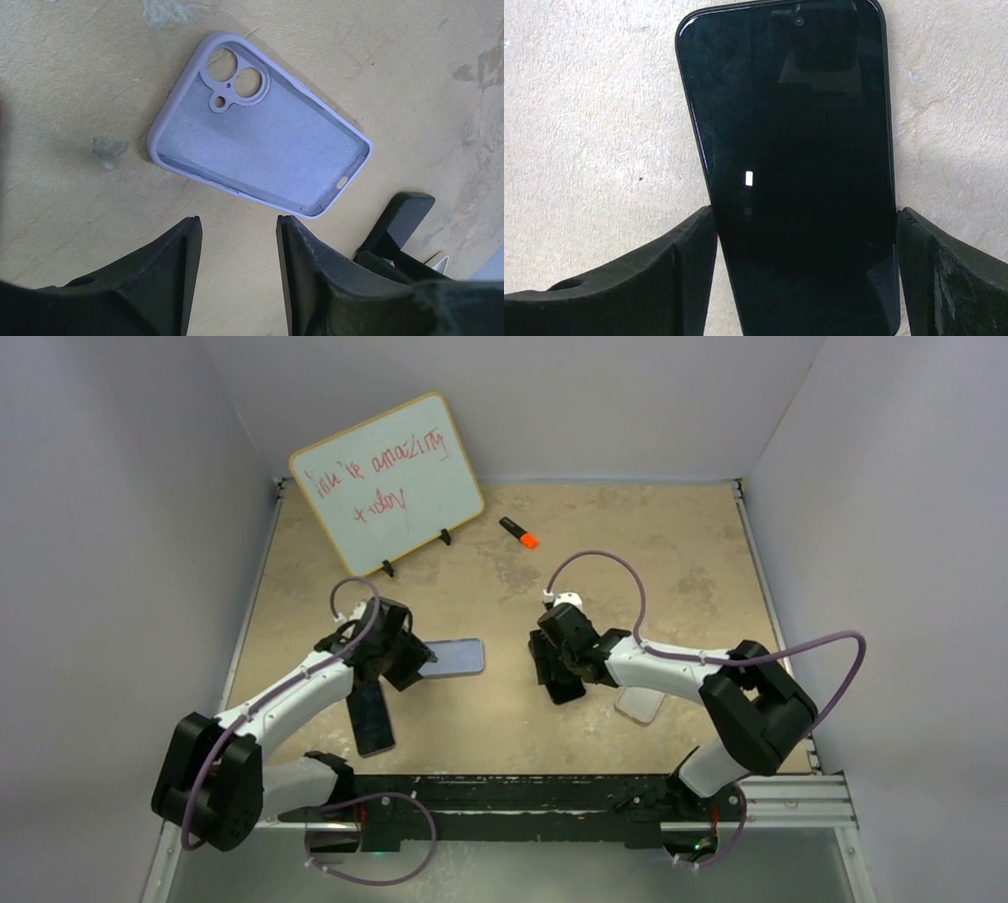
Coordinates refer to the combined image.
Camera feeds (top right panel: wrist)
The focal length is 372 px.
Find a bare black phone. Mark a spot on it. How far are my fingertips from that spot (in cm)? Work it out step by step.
Where the fingertips would meet: pixel (808, 215), depth ≈ 15.0 cm
Bare black phone: pixel (793, 120), depth ≈ 13.3 cm
Ahead = object depth − fingertip depth = 13.3 − 15.0 = -1.7 cm
Right of the fingertips ≈ -0.5 cm
Down from the fingertips ≈ -3.6 cm
Total distance = √(ahead² + right² + down²) = √((-1.7)² + (-0.5)² + (-3.6)²) = 4.0 cm
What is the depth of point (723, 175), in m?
0.14
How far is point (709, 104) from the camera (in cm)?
13.2
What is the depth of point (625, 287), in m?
0.07
